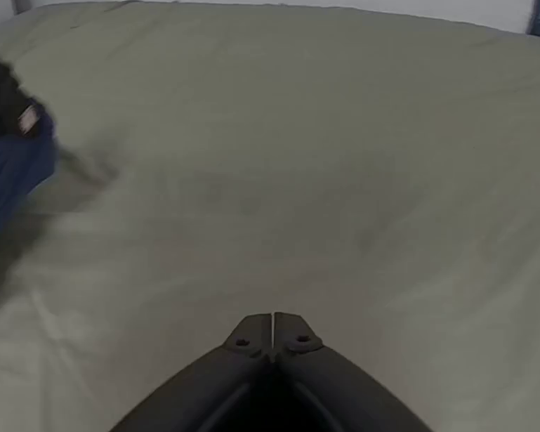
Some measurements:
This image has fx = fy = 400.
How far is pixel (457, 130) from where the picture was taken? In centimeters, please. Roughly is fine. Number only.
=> 48
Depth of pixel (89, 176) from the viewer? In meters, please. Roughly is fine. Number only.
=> 0.42
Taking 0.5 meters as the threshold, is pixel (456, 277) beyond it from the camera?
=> nope
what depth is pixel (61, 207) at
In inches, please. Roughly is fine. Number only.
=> 15
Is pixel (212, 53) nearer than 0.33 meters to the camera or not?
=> nope
